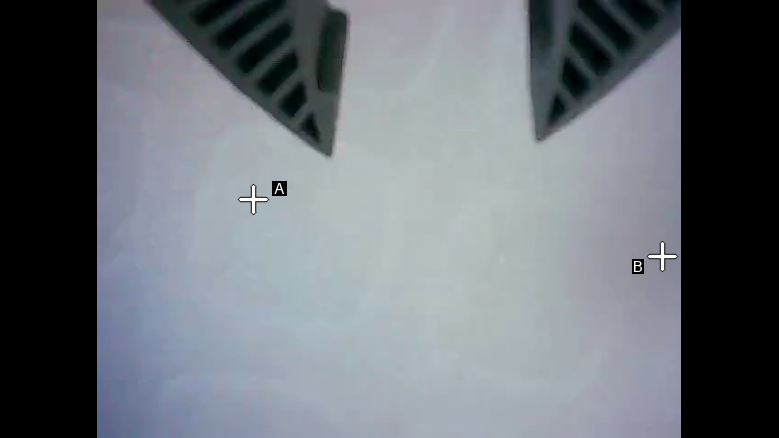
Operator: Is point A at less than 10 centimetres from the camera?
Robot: No
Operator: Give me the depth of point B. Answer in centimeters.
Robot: 24
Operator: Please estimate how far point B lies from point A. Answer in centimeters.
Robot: 24
